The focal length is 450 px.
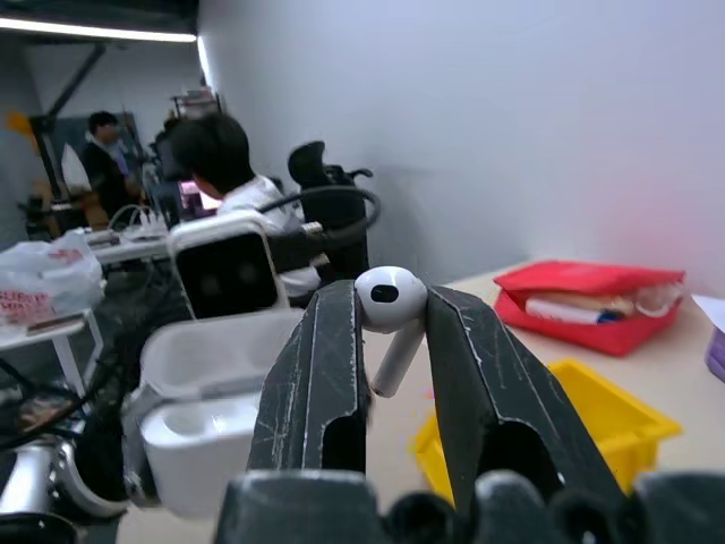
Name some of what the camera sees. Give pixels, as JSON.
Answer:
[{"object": "case", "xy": [197, 391]}]

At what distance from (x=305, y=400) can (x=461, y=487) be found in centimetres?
2.9

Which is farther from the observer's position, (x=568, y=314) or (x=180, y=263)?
(x=568, y=314)

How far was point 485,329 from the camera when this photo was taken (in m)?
0.074

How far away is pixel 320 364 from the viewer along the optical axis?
65 mm

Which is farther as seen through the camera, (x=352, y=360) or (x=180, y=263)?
(x=180, y=263)

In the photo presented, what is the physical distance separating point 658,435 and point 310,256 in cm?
27.7

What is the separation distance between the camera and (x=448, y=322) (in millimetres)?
81

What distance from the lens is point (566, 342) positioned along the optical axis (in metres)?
0.603

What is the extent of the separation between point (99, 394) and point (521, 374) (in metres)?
0.280

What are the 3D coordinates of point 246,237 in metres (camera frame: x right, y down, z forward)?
(-0.050, -0.013, 0.199)

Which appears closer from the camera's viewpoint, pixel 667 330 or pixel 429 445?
pixel 429 445

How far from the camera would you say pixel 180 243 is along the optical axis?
192mm

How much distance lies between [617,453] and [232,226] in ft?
0.966

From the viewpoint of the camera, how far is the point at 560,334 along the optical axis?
593 mm

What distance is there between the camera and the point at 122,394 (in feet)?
0.864

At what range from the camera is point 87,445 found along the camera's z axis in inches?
10.42

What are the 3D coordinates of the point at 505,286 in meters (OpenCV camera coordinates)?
(0.223, 0.028, 0.682)
